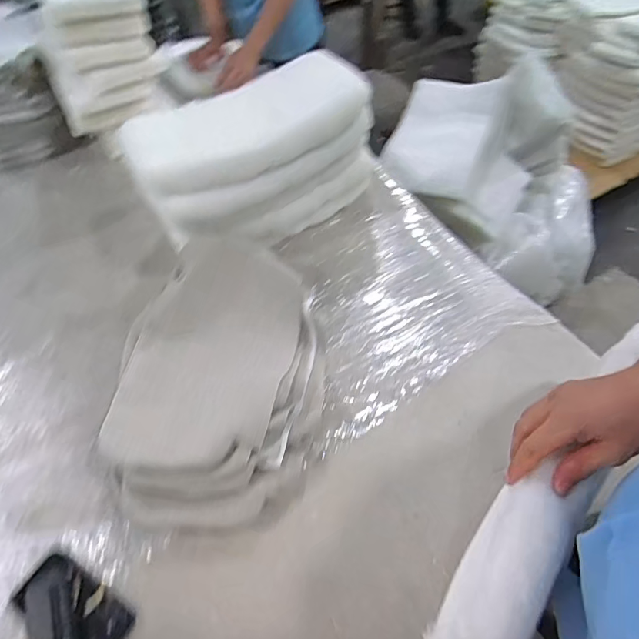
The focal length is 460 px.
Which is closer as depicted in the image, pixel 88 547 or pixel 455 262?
pixel 88 547

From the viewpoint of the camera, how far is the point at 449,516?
0.620 metres

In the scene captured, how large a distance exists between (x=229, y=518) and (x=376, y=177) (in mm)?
831

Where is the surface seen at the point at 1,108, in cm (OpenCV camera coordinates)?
(-80.0, -53.3, 120.5)

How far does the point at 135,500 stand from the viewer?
643 millimetres

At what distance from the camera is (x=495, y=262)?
1.551 m

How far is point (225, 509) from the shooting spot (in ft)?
2.084

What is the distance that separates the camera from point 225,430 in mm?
671

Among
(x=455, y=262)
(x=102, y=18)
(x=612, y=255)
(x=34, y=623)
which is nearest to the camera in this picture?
(x=34, y=623)

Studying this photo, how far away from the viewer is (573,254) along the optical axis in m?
1.603

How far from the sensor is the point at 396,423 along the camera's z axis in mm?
714

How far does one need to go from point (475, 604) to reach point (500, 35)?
7.918 ft

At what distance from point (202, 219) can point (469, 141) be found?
955 millimetres

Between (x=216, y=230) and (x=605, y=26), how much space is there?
1.878 metres

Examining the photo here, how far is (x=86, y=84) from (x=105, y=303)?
1.853 feet

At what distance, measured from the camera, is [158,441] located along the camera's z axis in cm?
65.4

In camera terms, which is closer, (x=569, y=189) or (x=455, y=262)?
(x=455, y=262)

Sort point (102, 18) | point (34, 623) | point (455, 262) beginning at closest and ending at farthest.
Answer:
point (34, 623)
point (455, 262)
point (102, 18)

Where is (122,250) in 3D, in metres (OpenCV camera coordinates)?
(-0.487, -0.171, 1.166)

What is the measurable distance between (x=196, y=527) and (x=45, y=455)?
32.5 centimetres

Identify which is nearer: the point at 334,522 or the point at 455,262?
the point at 334,522

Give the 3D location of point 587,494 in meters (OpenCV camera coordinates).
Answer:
(0.251, 0.164, 0.414)

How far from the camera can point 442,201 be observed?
1.427 meters
